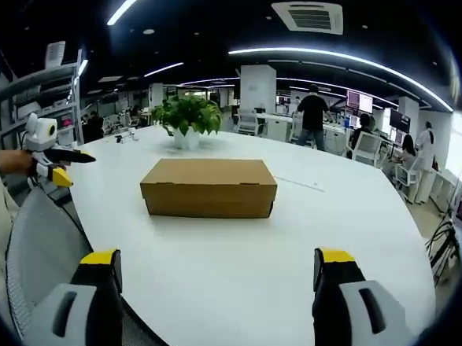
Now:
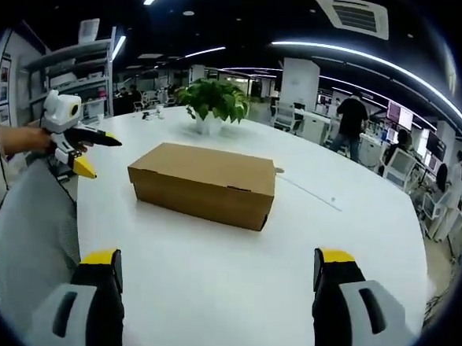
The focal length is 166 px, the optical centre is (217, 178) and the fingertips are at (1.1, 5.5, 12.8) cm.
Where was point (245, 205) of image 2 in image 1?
[253, 197]
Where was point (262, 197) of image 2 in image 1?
[268, 187]
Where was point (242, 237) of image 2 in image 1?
[253, 226]
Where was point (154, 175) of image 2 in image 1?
[169, 186]
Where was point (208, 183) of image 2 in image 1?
[220, 184]
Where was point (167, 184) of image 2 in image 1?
[179, 192]
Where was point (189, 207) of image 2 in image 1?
[199, 211]
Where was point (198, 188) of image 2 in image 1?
[210, 190]
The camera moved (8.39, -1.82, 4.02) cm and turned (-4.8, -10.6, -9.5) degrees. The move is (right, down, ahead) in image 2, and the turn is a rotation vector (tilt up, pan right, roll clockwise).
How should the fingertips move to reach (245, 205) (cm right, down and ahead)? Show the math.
Same point in image 1: (253, 197)
Lens distortion: small
Without the rotation = (253, 197) rotated by (4.8, 10.6, 9.5) degrees = (284, 192)
Disparity in x = 284 - 245 = 39 px
Pixels from centre = 284 - 217 = 67 px
Depth = (focal length * move right - pixels from centre * move ahead) / disparity = (166 * 8.39 - 67 * 4.02) / 39 = (1392.74 - 269.34) / 39 = 1123.4 / 39 = 28.8 cm
Right of the camera: about 5.0 cm
Down from the camera: about 4.7 cm
Offset = (right, down, depth) - fingertips = (5.0, 4.7, 28.8) - (1.1, 5.5, 12.8) = (3.9, -0.8, 16.0) cm
Between the fingers? no
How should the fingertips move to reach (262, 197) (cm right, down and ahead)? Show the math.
Same point in image 1: (268, 187)
Lens distortion: small
Without the rotation = (268, 187) rotated by (4.8, 10.6, 9.5) degrees = (302, 185)
Disparity in x = 302 - 262 = 40 px
Pixels from centre = 302 - 217 = 85 px
Depth = (focal length * move right - pixels from centre * move ahead) / disparity = (166 * 8.39 - 85 * 4.02) / 40 = (1392.74 - 341.7) / 40 = 1051.04 / 40 = 26.3 cm
Right of the camera: about 7.4 cm
Down from the camera: about 3.1 cm
Offset = (right, down, depth) - fingertips = (7.4, 3.1, 26.3) - (1.1, 5.5, 12.8) = (6.3, -2.4, 13.5) cm
Between the fingers? no
